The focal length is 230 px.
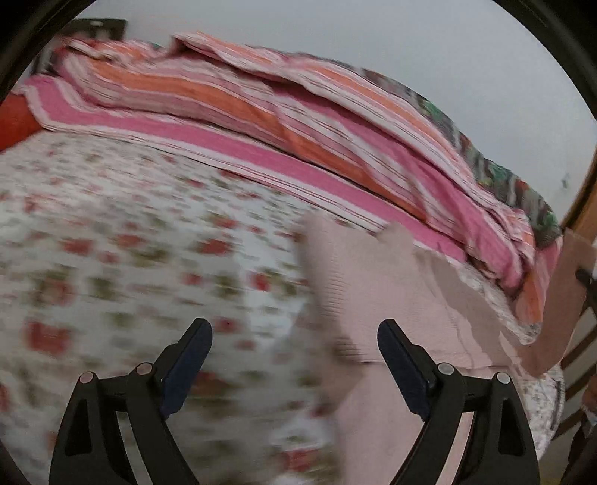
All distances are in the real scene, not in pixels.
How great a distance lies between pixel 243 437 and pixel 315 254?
0.15m

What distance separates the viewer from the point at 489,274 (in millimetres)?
461

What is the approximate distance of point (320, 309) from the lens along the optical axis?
0.552ft

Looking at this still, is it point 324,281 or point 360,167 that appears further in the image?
point 360,167

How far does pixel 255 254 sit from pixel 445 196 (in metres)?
0.39

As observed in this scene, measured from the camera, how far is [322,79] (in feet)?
0.94

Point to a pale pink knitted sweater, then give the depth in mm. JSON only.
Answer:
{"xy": [377, 295], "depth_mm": 192}

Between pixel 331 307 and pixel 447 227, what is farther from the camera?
pixel 447 227

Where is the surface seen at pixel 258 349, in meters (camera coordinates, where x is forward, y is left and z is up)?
(0.131, 0.022, -0.055)

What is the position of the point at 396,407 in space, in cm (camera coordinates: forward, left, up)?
(11.8, -6.7, -9.8)

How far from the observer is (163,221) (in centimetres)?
17.5

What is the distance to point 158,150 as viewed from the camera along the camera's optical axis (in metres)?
0.26

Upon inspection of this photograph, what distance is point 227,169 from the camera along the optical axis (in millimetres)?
291

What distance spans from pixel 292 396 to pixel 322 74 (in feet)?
1.42

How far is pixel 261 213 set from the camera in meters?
0.25

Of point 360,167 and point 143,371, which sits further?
point 360,167

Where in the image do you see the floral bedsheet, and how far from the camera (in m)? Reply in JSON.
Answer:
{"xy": [112, 261], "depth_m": 0.126}

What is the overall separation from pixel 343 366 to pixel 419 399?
7.6 centimetres

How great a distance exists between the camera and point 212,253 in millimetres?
173
